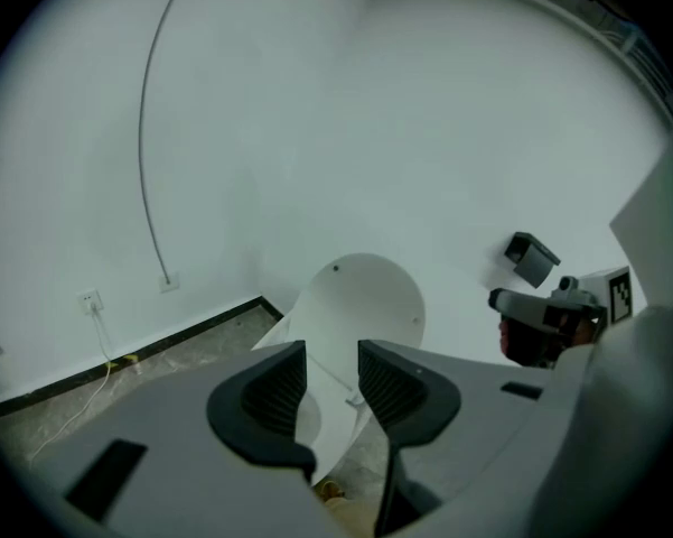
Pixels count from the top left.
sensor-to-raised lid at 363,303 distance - 46.3 centimeters
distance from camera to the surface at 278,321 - 114.5 centimeters
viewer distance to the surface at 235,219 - 70.4 centimeters
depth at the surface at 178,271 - 57.5 centimeters
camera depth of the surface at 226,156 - 49.6 centimeters
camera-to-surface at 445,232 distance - 58.1 centimeters
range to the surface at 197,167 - 43.2 centimeters
